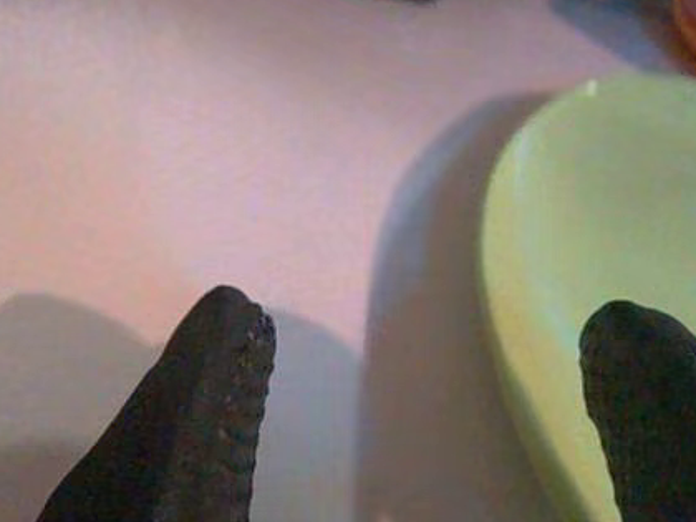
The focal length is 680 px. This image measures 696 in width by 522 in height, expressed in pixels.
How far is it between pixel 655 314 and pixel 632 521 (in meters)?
0.027

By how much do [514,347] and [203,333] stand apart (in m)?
0.076

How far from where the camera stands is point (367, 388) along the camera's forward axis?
0.136 metres

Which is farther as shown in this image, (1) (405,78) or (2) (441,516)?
(1) (405,78)

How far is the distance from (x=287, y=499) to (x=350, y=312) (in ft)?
0.154

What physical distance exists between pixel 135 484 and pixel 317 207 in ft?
0.390

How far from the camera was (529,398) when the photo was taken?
130 mm

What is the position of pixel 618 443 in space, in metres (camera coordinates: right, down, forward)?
(0.037, 0.025, 0.088)

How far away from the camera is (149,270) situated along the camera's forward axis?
149 mm

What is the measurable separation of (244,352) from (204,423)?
0.016 meters

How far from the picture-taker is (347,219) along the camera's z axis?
0.572ft

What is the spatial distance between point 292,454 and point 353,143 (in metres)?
0.106

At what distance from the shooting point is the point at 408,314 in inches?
6.02

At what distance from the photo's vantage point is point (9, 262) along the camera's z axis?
0.144 meters

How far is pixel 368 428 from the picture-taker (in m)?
0.130

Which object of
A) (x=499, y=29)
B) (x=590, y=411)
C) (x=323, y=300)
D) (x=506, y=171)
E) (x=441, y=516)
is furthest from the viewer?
(x=499, y=29)

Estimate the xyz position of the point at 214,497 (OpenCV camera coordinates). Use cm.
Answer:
(-1.4, 2.5, 6.9)

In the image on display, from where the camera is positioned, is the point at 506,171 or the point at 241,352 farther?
the point at 506,171

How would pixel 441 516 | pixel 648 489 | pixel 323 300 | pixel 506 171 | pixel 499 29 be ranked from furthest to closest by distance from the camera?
1. pixel 499 29
2. pixel 506 171
3. pixel 323 300
4. pixel 441 516
5. pixel 648 489

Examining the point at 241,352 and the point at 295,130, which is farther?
the point at 295,130

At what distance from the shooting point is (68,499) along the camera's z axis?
0.208 ft

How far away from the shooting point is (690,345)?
79mm

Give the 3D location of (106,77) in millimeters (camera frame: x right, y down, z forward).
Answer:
(-71, -54, 201)
